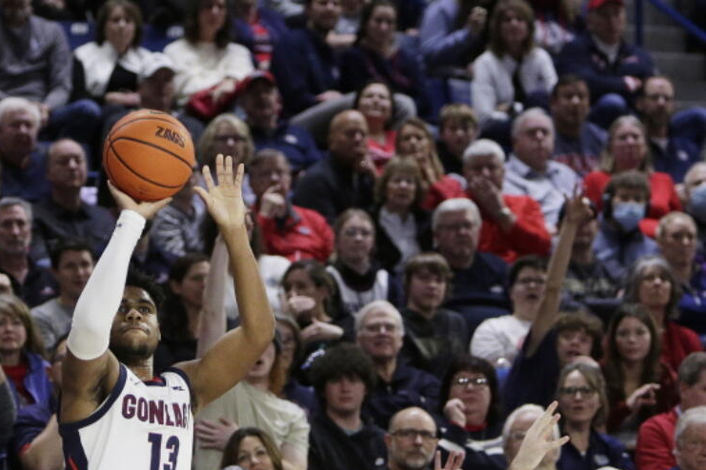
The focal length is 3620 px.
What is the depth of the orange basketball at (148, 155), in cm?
1166.4
